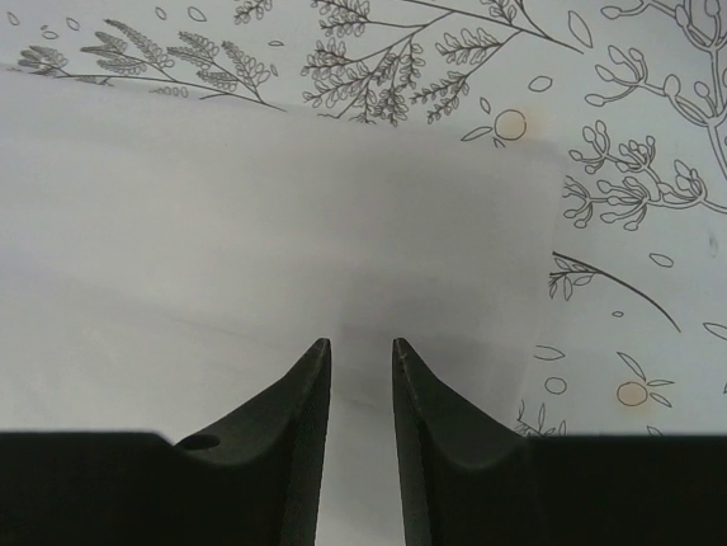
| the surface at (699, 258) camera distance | 14.1 cm |
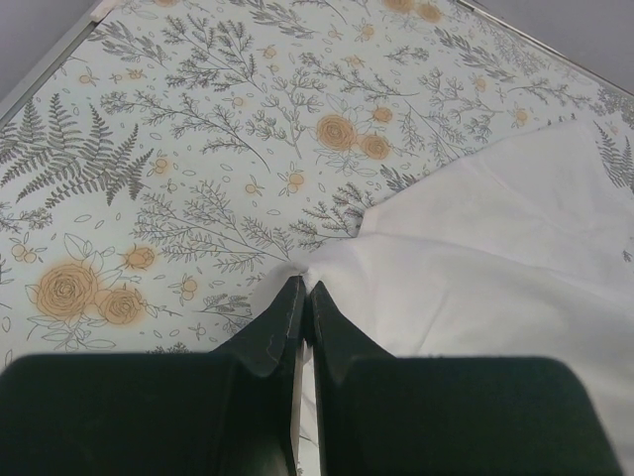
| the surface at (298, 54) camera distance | 39.4 cm |
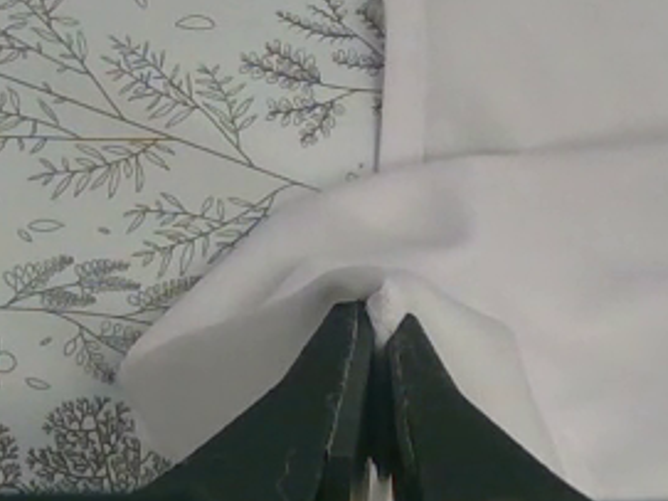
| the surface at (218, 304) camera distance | 27.6 cm |
